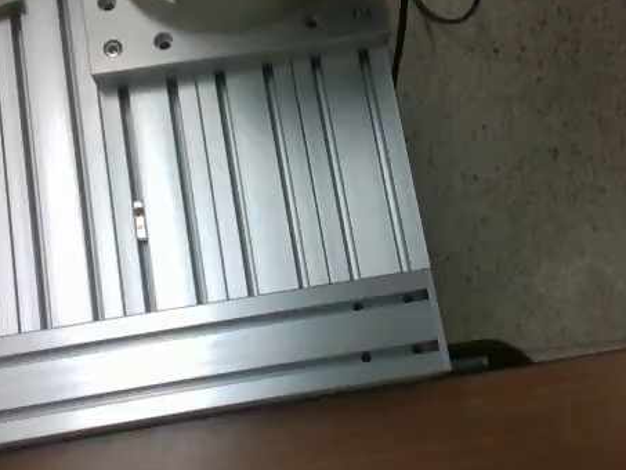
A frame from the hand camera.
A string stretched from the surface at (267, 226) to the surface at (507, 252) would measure 34.6 inches.
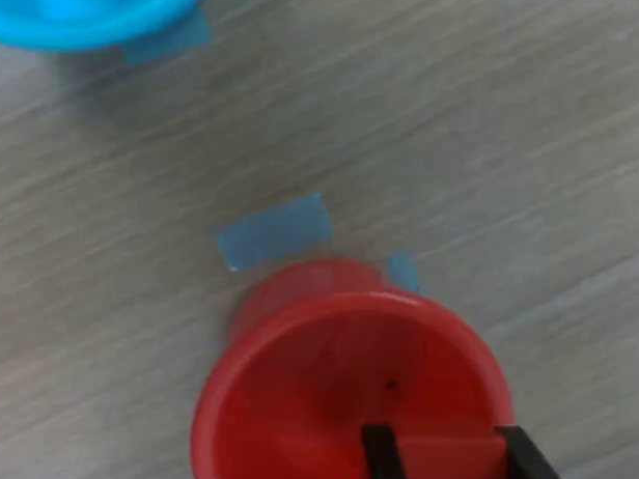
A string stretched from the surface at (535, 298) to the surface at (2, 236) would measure 8.2 inches.
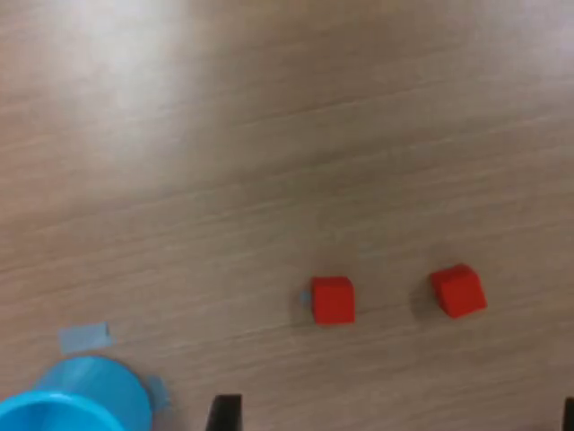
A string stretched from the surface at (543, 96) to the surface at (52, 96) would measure 12.6 inches.
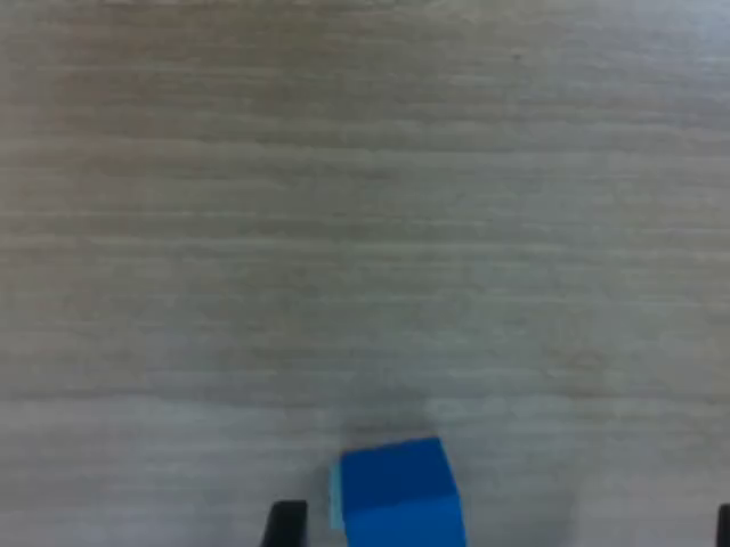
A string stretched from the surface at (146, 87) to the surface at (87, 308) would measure 2.0 inches.
